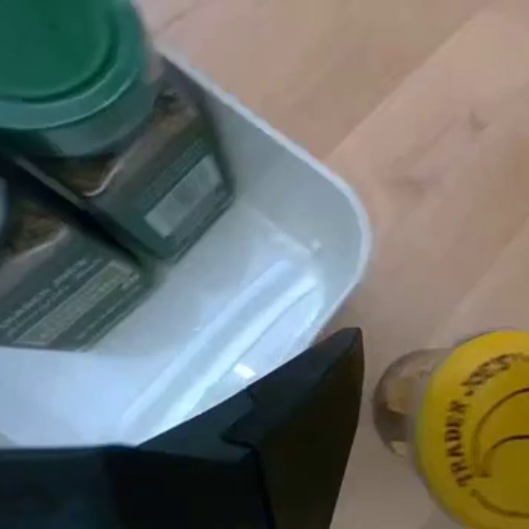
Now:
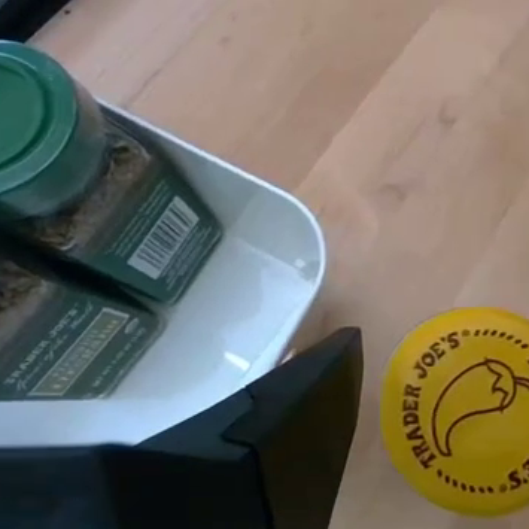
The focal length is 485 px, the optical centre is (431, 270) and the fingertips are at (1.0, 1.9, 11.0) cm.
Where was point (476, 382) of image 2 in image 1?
[519, 407]
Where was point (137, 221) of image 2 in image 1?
[166, 176]
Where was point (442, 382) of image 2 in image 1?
[488, 402]
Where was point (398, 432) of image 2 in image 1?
[438, 448]
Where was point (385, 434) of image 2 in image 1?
[422, 447]
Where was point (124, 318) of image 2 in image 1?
[126, 273]
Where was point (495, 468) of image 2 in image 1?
[528, 494]
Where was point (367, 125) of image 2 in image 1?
[398, 114]
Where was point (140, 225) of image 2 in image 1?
[167, 181]
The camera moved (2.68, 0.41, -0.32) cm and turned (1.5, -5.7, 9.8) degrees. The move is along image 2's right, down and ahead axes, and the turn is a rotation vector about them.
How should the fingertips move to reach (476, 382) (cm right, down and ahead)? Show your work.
Same point in image 1: (519, 407)
Lens distortion: small
Without the rotation = (519, 407) rotated by (-1.5, 5.7, -9.8) degrees = (595, 403)
Shift in x = 595 - 476 = 119 px
Pixels from centre = 595 - 431 = 164 px
Depth = (focal length * move right - pixels from centre * move ahead) / shift = (485 * 2.68 - 164 * (-0.32)) / 119 = (1299.8 - (-52.48)) / 119 = 1352.28 / 119 = 11.4 cm
Right of the camera = (x - centre x) * depth / focal length = (476 - 431) * 11.4 / 485 = 1.1 cm
Down from the camera = (y - centre y) * depth / focal length = (382 - 270) * 11.4 / 485 = 2.6 cm
From the fingertips = (right, down, depth) - fingertips = (1.1, 2.6, 11.4) - (1.0, 1.9, 11.0) = (0.1, 0.7, 0.4) cm
Is that point where the fingertips would close? yes
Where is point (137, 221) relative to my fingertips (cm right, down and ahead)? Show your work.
Same point in image 1: (166, 176)
Lens distortion: small
Without the rotation = (166, 176) rotated by (-1.5, 5.7, -9.8) degrees = (216, 233)
Shift in x = 216 - 137 = 79 px
Pixels from centre = 216 - 431 = -215 px
Depth = (focal length * move right - pixels from centre * move ahead) / shift = (485 * 2.68 - (-215) * (-0.32)) / 79 = (1299.8 - 68.8) / 79 = 1231 / 79 = 15.6 cm
Right of the camera = (x - centre x) * depth / focal length = (137 - 431) * 15.6 / 485 = -9.5 cm
Down from the camera = (y - centre y) * depth / focal length = (221 - 270) * 15.6 / 485 = -1.6 cm
From the fingertips = (right, down, depth) - fingertips = (-9.5, -1.6, 15.6) - (1.0, 1.9, 11.0) = (-10.5, -3.5, 4.6) cm
Is that point where the fingertips would close? no
